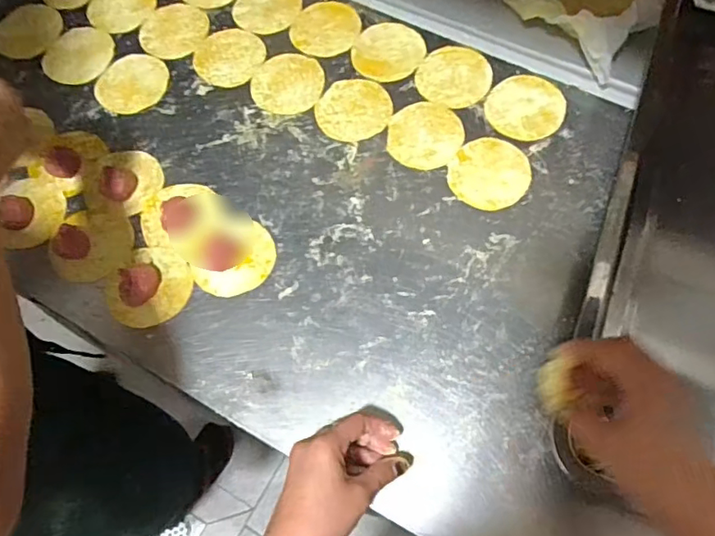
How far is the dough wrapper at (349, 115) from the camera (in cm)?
61.8
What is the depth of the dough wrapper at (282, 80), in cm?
63.4
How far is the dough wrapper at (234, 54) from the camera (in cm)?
65.1
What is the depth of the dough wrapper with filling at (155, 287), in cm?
53.5
